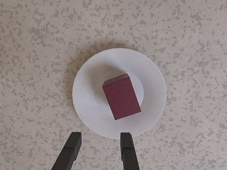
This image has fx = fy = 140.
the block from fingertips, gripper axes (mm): 23 right, 24 up and 57 forward
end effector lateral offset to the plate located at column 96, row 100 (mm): 16 left
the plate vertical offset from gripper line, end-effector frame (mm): 4 up
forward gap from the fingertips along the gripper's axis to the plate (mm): 103
